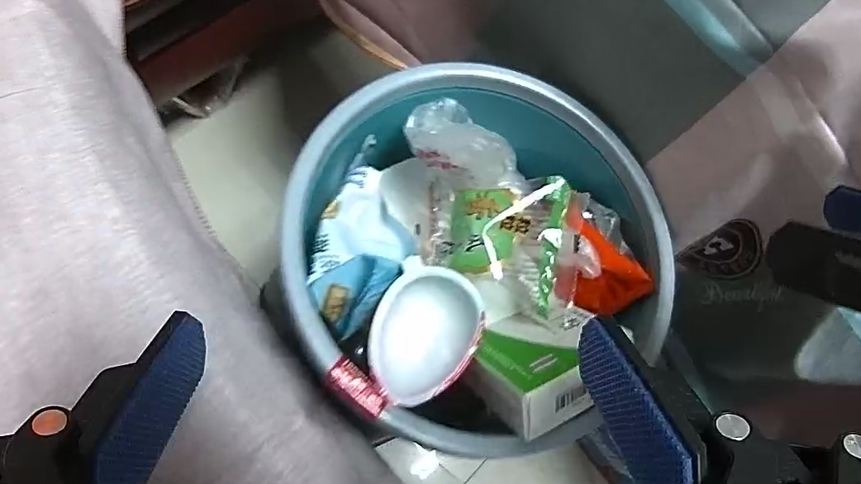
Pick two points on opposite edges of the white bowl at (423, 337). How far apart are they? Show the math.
True span ≈ 5.5 cm
Opposite edges: (374, 314), (471, 360)
Span in pixels = √((471 - 374)² + (360 - 314)²) = 107 px
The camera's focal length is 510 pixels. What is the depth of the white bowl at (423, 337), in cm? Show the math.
Distance = focal length · true span / span in pixels = 510 · 5.5 / 107 = 26.2 cm
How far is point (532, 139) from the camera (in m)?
0.350
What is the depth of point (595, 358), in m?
0.102
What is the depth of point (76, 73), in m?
0.212
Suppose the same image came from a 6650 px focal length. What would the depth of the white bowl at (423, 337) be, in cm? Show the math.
Distance = focal length · true span / span in pixels = 6650 · 5.5 / 107 = 341.8 cm
